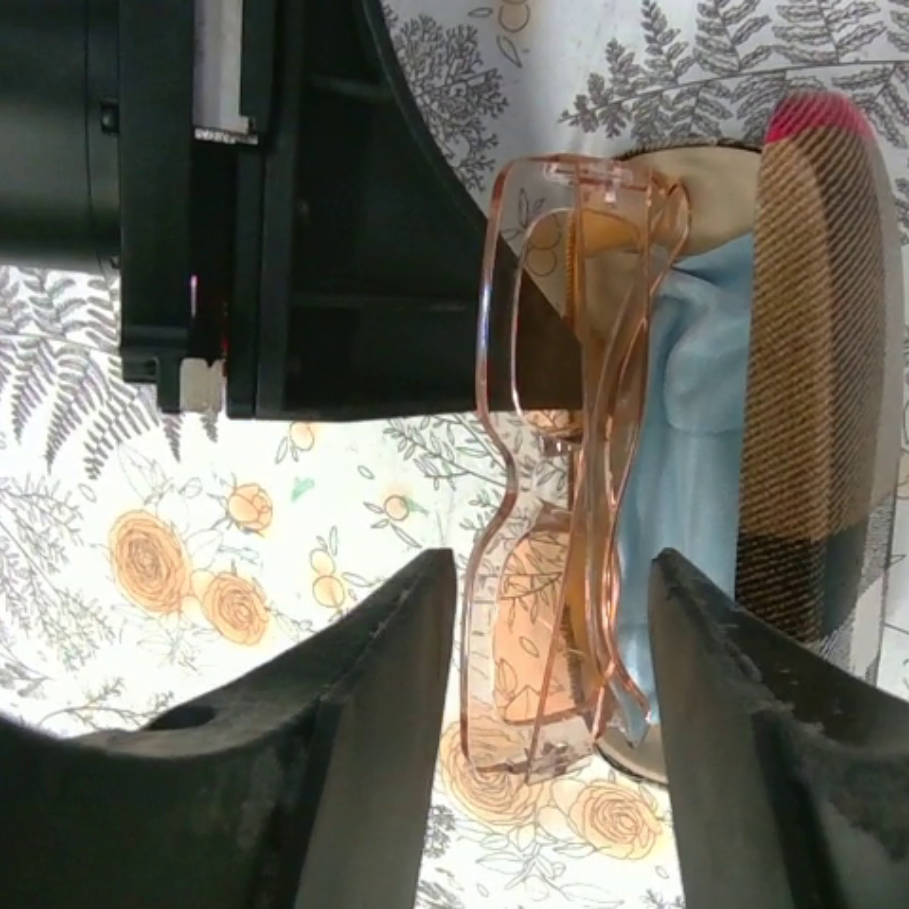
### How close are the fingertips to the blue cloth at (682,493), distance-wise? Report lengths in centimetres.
5.5 centimetres

